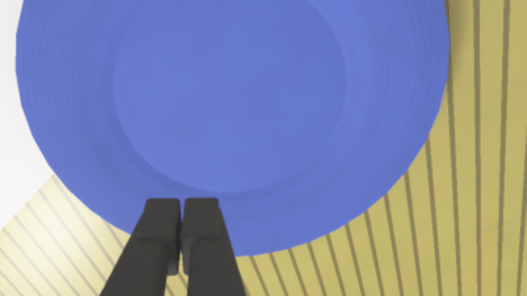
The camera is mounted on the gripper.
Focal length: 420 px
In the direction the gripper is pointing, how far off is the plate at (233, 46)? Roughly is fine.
about 14 centimetres

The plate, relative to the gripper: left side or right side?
right

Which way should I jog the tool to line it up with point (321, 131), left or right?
right

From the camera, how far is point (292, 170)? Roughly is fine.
about 27 centimetres

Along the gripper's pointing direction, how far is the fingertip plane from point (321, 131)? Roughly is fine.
about 14 centimetres

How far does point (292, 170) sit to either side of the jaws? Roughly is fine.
right by 6 centimetres

